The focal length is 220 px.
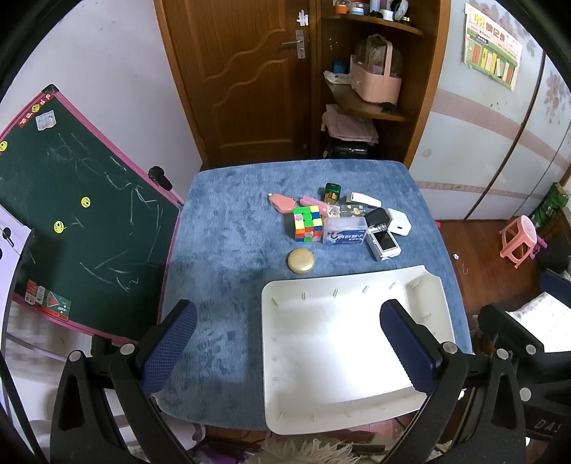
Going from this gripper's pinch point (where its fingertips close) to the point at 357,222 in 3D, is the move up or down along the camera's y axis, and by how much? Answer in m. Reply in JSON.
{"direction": "up", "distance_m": 0.068}

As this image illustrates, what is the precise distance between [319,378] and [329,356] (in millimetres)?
44

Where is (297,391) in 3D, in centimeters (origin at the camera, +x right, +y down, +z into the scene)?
(1.9, 26.1, 31.0)

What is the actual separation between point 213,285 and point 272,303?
137mm

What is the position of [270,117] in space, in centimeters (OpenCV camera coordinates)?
(-10.5, -80.3, 129.3)

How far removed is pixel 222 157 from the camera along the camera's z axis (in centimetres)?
156.1

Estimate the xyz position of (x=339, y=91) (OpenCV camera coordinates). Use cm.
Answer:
(25.2, -70.3, 85.8)

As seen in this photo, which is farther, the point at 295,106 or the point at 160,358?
the point at 295,106

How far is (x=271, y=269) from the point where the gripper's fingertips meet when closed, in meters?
0.311

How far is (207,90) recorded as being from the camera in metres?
1.088

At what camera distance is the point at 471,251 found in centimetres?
111.0

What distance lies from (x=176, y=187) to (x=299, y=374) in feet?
4.148

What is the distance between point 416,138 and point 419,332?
0.934 meters

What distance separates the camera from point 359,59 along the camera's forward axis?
0.719 m

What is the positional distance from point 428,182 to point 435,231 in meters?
0.705

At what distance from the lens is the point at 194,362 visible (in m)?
0.341

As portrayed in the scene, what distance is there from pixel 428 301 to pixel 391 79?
859 mm

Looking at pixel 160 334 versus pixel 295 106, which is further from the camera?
pixel 295 106

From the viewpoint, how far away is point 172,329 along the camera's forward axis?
0.085 metres

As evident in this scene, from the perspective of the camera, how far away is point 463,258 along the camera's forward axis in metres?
1.093

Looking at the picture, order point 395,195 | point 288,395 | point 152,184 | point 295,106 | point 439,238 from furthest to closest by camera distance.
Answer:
1. point 295,106
2. point 152,184
3. point 395,195
4. point 439,238
5. point 288,395

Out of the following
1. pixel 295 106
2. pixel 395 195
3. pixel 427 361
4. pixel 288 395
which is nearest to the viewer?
pixel 427 361

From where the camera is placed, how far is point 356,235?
428mm

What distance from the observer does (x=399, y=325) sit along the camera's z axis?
8.4 centimetres

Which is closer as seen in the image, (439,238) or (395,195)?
(439,238)

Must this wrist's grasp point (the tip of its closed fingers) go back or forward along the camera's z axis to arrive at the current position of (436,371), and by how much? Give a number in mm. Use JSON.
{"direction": "back", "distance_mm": 76}

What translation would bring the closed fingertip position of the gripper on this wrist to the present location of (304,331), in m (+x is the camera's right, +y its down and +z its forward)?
(0.033, 0.131, 0.238)
